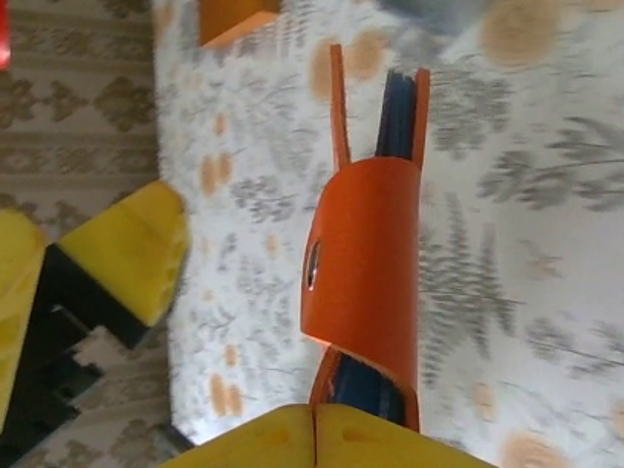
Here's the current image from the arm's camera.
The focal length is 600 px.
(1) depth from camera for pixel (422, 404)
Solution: Around 12.3 in.
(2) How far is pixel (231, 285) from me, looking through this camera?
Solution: It's roughly 20.5 in from the lens.
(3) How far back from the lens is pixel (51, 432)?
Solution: Close to 8.4 in.
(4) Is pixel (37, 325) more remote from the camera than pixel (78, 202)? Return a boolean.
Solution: False
